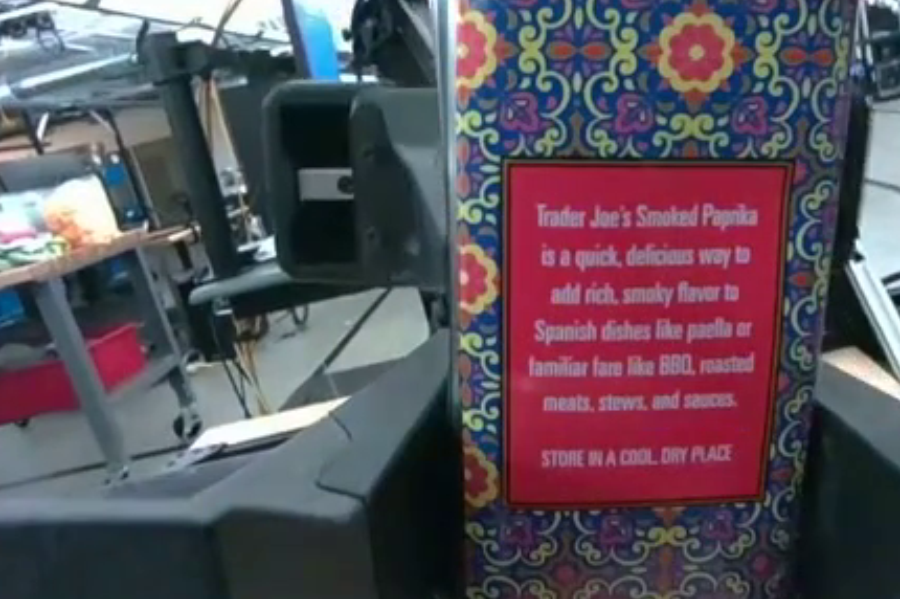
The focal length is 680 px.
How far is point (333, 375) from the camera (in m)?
3.413
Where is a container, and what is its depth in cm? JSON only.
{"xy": [647, 17], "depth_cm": 6.7}
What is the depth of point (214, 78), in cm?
111.9
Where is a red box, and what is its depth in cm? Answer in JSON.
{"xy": [9, 394], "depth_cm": 272.3}
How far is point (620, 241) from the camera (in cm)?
7.2
